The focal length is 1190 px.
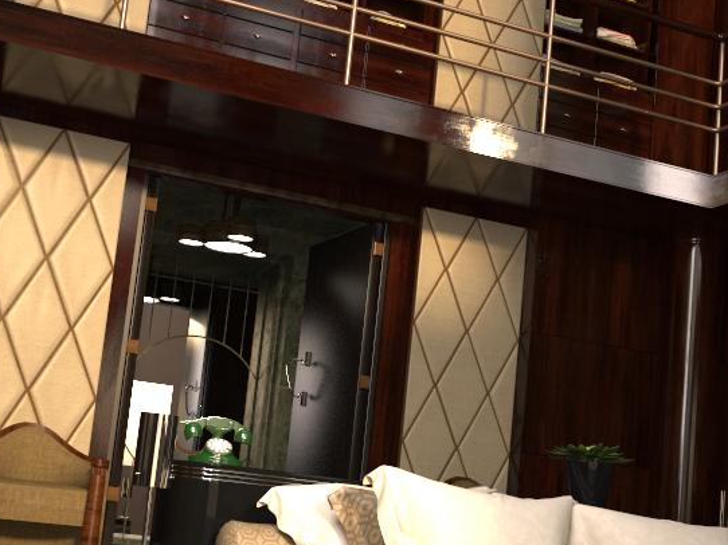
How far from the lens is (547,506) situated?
2711 millimetres

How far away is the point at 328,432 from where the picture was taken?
6.07 meters

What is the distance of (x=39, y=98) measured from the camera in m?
5.12

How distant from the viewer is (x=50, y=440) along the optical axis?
4.94 m

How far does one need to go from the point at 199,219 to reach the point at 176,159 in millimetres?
1558

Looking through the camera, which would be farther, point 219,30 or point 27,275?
point 219,30

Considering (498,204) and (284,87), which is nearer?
(284,87)

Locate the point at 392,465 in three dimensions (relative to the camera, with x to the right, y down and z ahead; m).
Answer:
(0.14, 0.94, 5.79)

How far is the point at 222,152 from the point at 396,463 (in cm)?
171

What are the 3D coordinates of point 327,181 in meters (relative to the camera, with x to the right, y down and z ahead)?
(-0.18, -0.45, 5.94)

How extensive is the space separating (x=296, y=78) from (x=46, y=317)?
1.50m

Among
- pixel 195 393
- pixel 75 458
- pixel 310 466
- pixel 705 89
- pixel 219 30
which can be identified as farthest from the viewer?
pixel 195 393

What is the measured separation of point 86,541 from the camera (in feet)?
15.0

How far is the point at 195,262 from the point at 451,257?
2.09m

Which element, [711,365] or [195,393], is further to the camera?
[195,393]

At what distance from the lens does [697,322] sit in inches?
236

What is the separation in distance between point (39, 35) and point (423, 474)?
2701 mm

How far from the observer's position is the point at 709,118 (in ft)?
22.6

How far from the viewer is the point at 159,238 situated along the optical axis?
718 cm

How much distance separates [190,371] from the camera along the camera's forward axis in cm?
734

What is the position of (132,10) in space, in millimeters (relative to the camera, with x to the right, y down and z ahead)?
(-1069, -1207, 5532)

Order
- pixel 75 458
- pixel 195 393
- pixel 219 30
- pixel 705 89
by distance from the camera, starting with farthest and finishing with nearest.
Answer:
pixel 195 393, pixel 705 89, pixel 219 30, pixel 75 458

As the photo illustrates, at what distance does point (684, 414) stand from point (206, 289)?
10.1 feet
